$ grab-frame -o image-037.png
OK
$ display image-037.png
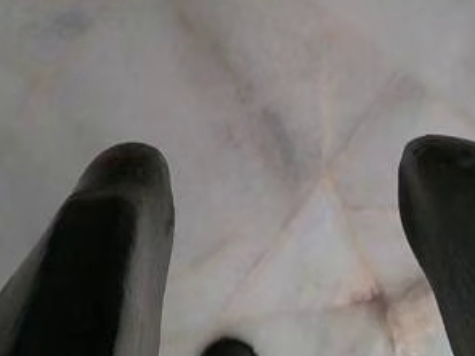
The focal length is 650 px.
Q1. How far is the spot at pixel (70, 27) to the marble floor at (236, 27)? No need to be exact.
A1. 0.18 meters

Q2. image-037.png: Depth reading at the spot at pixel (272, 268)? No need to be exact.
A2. 0.67 meters

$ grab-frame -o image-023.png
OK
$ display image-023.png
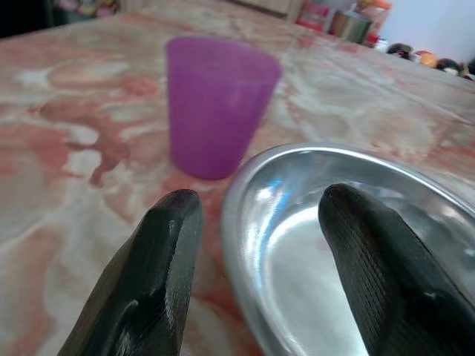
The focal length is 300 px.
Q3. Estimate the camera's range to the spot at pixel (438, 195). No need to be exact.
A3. 0.19 meters

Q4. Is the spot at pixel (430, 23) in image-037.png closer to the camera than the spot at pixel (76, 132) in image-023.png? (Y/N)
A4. N

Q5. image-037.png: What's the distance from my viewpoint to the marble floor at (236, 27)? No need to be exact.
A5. 0.70 meters

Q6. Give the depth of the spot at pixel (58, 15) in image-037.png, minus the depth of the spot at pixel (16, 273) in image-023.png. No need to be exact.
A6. 0.57 meters

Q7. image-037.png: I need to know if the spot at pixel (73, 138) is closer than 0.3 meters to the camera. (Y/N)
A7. N

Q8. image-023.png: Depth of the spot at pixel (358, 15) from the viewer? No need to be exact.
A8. 1.10 meters

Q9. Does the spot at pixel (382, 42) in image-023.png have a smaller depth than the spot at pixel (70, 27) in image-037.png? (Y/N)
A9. N

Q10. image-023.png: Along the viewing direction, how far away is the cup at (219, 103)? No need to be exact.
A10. 0.16 meters

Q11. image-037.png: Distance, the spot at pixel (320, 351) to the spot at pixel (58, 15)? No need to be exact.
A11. 0.45 meters

